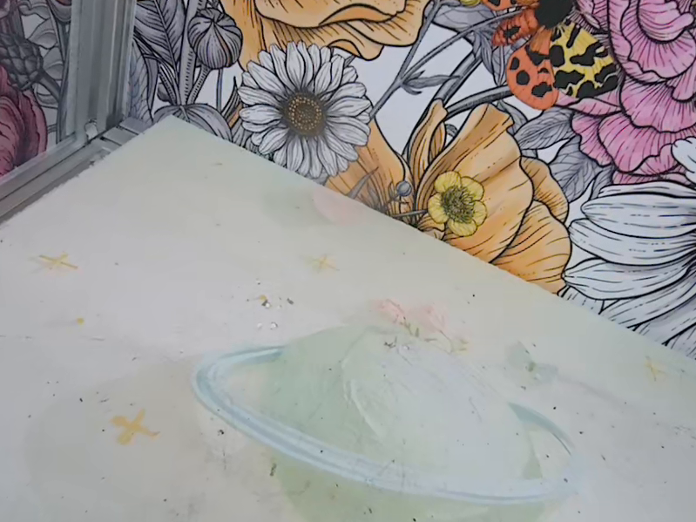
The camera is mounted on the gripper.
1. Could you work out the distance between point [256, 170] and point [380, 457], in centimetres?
31.3
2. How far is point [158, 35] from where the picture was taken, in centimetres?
57.2
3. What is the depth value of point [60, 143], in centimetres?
57.4
